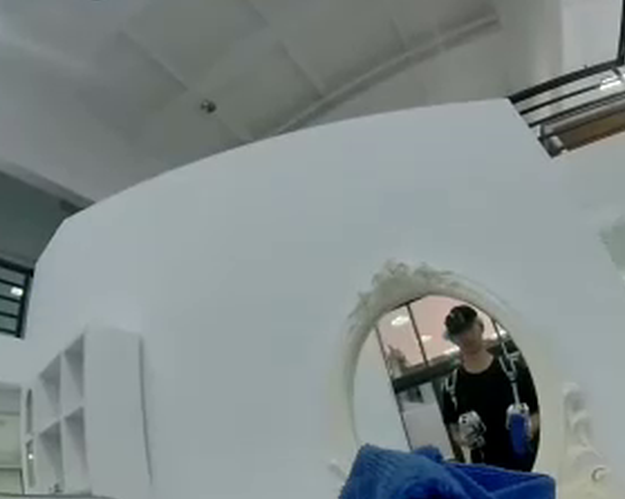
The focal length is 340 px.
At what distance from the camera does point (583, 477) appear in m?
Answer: 0.42
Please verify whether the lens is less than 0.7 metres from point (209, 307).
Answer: No.
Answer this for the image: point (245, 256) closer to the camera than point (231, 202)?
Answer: Yes.
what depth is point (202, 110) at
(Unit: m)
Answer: 4.76
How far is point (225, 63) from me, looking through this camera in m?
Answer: 4.35
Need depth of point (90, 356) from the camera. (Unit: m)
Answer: 1.24
